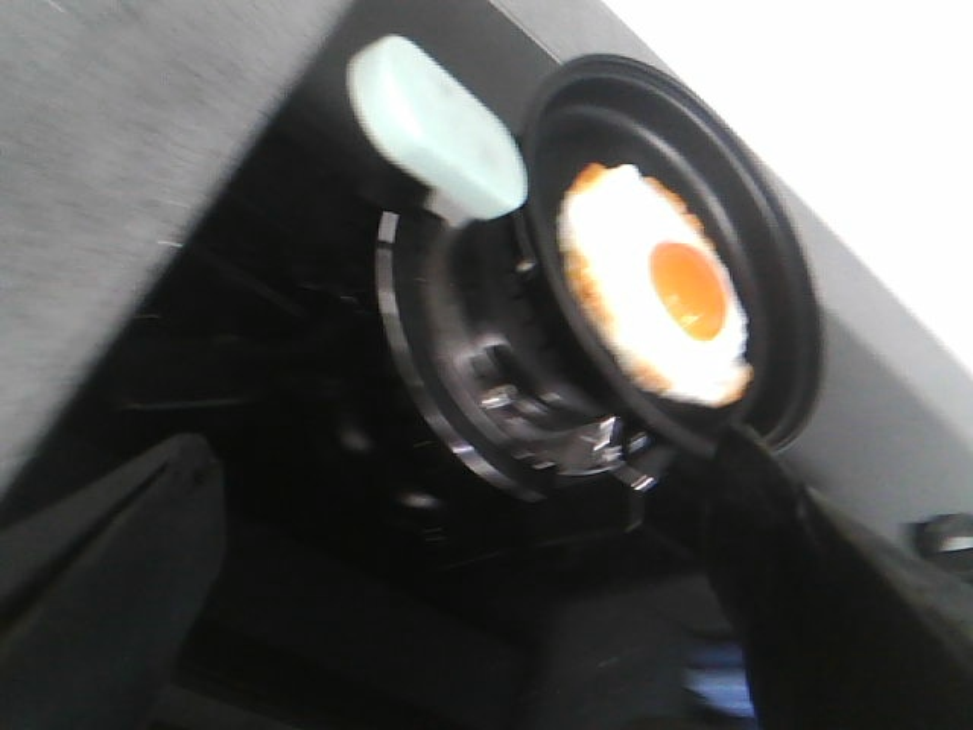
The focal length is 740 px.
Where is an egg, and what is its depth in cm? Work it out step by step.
Location: (646, 277)
Opposite edges: (584, 170), (724, 405)
Size in the image = sqrt((724 - 584)^2 + (405 - 170)^2) = 274 px
Physical size: about 10.6 cm
Distance = focal length * physical size / size in the image = 740 * 10.6 / 274 = 28.6 cm
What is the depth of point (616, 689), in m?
0.302
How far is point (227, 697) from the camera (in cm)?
20.9
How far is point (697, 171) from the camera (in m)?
0.343
